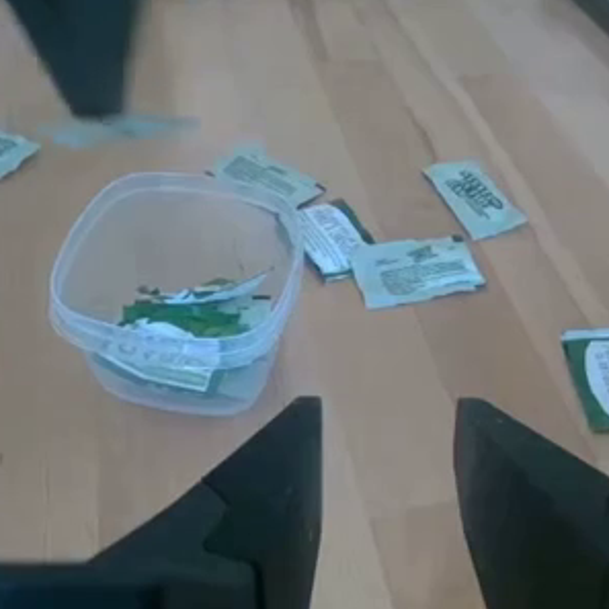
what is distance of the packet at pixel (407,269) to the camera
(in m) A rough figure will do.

0.32 m

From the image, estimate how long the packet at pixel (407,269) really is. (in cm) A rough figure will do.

6 cm

